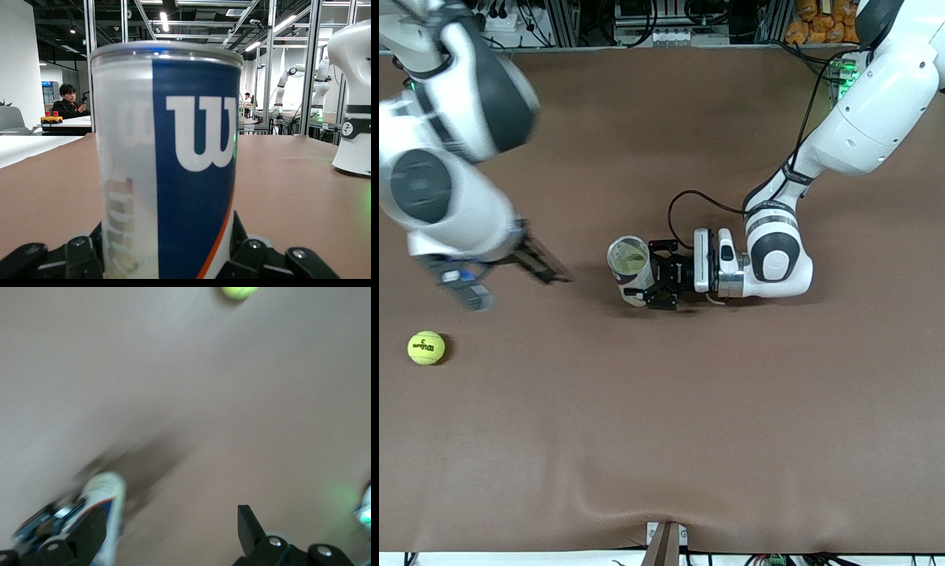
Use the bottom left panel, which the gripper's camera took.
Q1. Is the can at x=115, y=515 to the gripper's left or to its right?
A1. Left.

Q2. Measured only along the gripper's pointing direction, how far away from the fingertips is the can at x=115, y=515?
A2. About 17.5 centimetres.

